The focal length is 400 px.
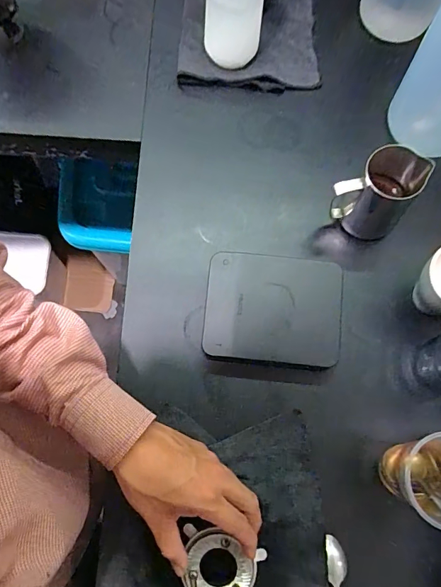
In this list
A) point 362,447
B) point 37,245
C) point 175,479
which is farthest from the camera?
point 37,245

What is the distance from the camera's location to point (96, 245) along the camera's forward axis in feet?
3.469

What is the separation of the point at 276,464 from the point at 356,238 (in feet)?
0.997

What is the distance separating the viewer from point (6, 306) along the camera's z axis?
34.1 cm

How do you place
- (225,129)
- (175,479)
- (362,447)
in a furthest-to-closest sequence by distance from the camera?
1. (225,129)
2. (362,447)
3. (175,479)

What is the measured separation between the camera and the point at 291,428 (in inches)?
17.80

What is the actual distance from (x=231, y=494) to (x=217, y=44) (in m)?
0.563

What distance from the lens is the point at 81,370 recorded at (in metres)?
0.348

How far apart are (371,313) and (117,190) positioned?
765mm

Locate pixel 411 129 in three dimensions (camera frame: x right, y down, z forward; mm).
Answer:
(255, -208, 594)

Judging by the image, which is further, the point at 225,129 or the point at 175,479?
the point at 225,129

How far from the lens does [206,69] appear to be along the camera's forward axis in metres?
0.623

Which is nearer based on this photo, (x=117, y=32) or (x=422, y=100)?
(x=422, y=100)

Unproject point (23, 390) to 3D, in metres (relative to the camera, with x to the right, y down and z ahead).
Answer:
(-0.173, 0.090, 0.337)

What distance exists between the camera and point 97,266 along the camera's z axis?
4.865 feet

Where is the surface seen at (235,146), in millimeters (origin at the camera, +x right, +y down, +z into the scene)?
(18, -194, 609)

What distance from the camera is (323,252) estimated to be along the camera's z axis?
534mm

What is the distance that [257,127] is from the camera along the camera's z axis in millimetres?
601

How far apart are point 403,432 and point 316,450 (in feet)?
0.349

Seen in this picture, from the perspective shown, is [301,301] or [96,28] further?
[96,28]

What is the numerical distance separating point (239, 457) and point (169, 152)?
455mm

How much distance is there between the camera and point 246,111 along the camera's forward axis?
61.2 centimetres

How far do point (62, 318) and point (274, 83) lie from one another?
0.446 metres
